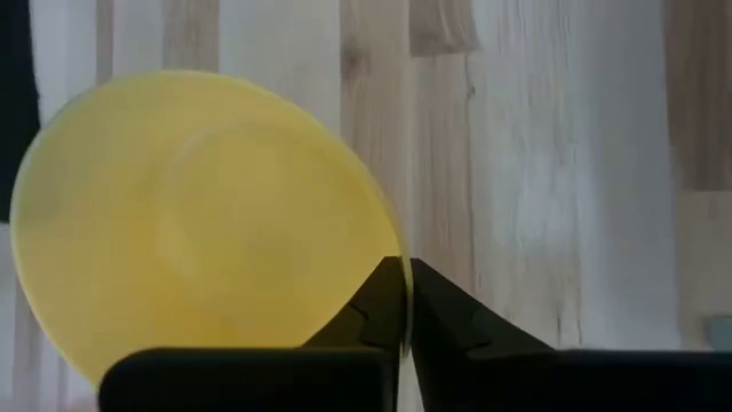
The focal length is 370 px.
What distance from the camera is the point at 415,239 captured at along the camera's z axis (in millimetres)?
215

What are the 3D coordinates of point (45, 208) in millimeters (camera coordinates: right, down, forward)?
(-101, 0, 114)

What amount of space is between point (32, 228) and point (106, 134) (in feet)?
0.120

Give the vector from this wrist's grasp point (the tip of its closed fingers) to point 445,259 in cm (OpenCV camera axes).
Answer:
(3.2, 1.0, 10.2)

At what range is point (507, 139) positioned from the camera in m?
0.206

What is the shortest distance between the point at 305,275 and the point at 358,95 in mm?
130

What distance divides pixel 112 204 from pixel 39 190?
20 mm

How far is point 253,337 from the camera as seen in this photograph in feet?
0.478

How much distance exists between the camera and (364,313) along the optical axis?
7.0 centimetres

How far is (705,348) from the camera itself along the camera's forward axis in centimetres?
17.9

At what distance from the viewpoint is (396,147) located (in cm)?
22.1

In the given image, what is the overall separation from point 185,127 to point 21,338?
291mm

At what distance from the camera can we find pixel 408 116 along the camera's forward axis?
220 millimetres

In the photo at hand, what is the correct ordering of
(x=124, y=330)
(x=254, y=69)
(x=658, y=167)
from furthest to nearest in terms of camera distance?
(x=254, y=69) → (x=658, y=167) → (x=124, y=330)

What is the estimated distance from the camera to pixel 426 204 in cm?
21.5

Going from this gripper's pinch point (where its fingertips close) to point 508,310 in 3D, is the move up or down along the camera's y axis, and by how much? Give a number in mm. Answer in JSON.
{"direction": "down", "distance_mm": 37}

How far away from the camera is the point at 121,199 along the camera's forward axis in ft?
0.424

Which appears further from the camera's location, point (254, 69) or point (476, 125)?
point (254, 69)

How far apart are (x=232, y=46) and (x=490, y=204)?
19.9cm

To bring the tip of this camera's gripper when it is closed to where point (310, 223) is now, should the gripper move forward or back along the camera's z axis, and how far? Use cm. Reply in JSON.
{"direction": "forward", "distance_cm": 2.7}

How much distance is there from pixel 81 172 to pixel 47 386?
265 mm

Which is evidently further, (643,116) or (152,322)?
(643,116)

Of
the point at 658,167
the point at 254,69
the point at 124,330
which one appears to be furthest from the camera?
the point at 254,69

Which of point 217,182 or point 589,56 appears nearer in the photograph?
point 217,182

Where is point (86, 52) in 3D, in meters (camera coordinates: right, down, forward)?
(-0.219, -0.121, 0.283)

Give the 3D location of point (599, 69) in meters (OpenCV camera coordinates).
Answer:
(0.122, -0.074, 0.196)

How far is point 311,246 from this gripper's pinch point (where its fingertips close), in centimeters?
4.4
